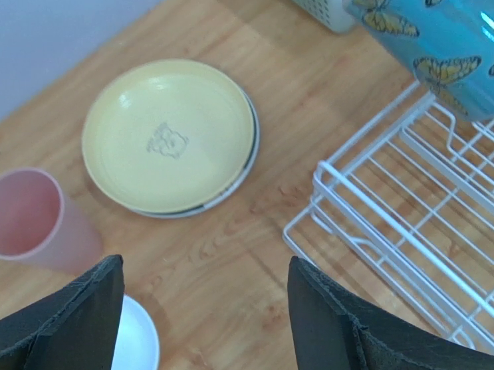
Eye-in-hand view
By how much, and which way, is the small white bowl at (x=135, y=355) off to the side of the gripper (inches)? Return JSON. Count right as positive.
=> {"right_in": -2.8}
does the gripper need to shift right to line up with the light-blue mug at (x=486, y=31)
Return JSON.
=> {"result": true}
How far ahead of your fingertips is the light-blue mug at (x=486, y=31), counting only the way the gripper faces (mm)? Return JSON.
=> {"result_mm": 136}
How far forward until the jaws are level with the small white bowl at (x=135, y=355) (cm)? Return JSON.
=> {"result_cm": 8.6}
